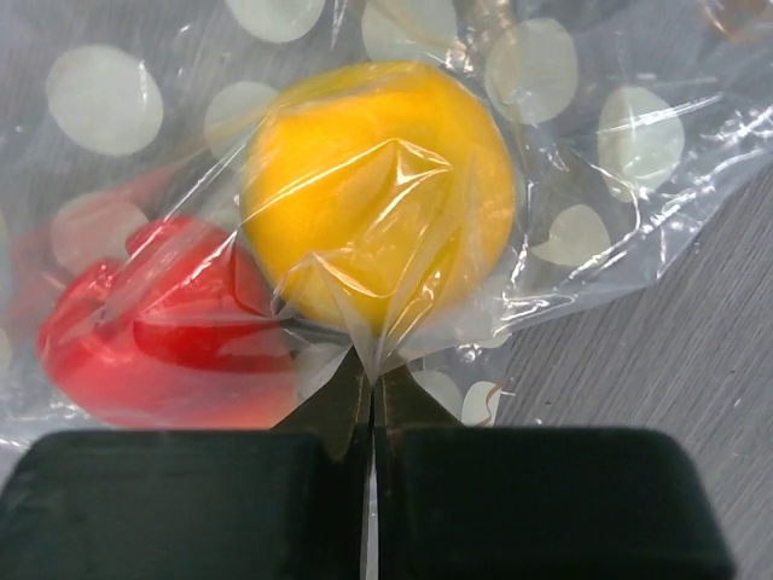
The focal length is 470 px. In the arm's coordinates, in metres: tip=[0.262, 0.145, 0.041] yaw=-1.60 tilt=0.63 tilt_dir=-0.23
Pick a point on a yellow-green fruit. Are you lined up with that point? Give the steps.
Yellow-green fruit: at (379, 193)
Spot straight below the gripper: (367, 317)
Gap right in the picture ≈ -0.001 m
Gap up in the picture ≈ 0.049 m
Picture right, in the arm's axes = (cos(yaw), sin(yaw)) = (cos(-1.60), sin(-1.60)) = (-0.029, -1.000)
Picture up, in the arm's axes = (-sin(yaw), cos(yaw)) = (1.000, -0.029)
Move = gap right × picture right + gap up × picture up = -0.001 × (-0.029, -1.000) + 0.049 × (1.000, -0.029) = (0.049, 0.000) m
Target = tip + move = (0.262, 0.145) + (0.049, 0.000) = (0.311, 0.145) m
Distance to move = √(0.049² + 0.000²) = 0.049 m
Lined up (within 0.02 m)? 0.049 ≥ 0.02, so no
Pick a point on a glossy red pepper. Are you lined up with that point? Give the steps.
Glossy red pepper: at (162, 338)
Spot straight below the gripper: (367, 317)
Gap right in the picture ≈ -0.060 m
Gap up in the picture ≈ 0.011 m (measured parallel to the ground, though from here the point appears below the landing spot)
Picture right, in the arm's axes = (cos(yaw), sin(yaw)) = (cos(-1.60), sin(-1.60)) = (-0.029, -1.000)
Picture up, in the arm's axes = (-sin(yaw), cos(yaw)) = (1.000, -0.029)
Move = gap right × picture right + gap up × picture up = -0.060 × (-0.029, -1.000) + 0.011 × (1.000, -0.029) = (0.013, 0.060) m
Target = tip + move = (0.262, 0.145) + (0.013, 0.060) = (0.275, 0.205) m
Distance to move = √(0.013² + 0.060²) = 0.061 m
Lined up (within 0.02 m)? 0.061 ≥ 0.02, so no
